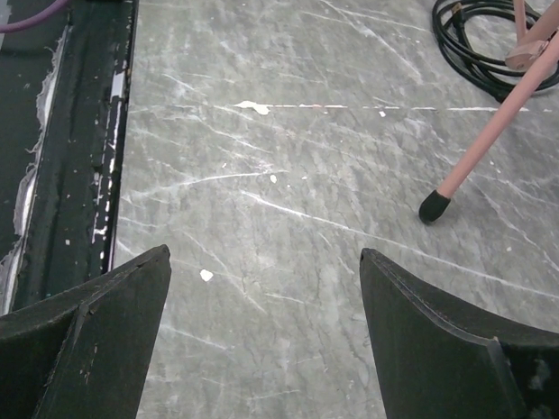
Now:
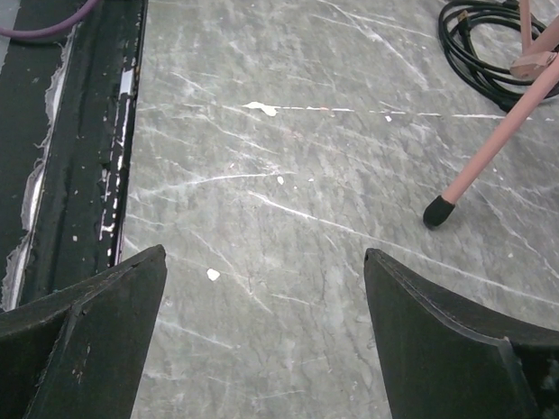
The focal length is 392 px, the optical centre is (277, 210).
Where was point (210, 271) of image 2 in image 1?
[203, 272]
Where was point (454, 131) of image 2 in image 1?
[450, 124]
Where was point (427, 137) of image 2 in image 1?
[422, 131]
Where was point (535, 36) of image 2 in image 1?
[529, 25]
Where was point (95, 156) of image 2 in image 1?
[87, 159]
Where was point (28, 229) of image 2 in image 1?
[20, 234]
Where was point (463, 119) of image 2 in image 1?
[459, 112]
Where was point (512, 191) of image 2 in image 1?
[510, 184]
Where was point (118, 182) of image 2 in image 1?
[110, 185]
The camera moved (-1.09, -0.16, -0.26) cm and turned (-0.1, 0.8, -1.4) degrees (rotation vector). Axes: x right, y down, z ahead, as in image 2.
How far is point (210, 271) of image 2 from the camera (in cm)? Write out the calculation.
In image 1: (203, 272)
Lens distortion: small
With the camera's turn undone = (203, 272) rotated by (0.1, -0.8, 1.4) degrees = (196, 270)
Parallax in x = 196 - 210 = -14 px
Pixels from centre = 196 - 277 = -81 px
Depth = (focal length · move right - pixels from centre · move ahead) / parallax = (392 · (-1.09) - (-81) · (-0.26)) / (-14) = (-427.28 - 21.06) / (-14) = -448.34 / (-14) = 32.0 cm
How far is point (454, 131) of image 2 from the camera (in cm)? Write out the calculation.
In image 1: (450, 124)
Lens distortion: small
With the camera's turn undone = (450, 124) rotated by (0.1, -0.8, 1.4) degrees = (446, 128)
Parallax in x = 446 - 454 = -8 px, too small to triangulate
Depth by eye ≈ 41.8 cm
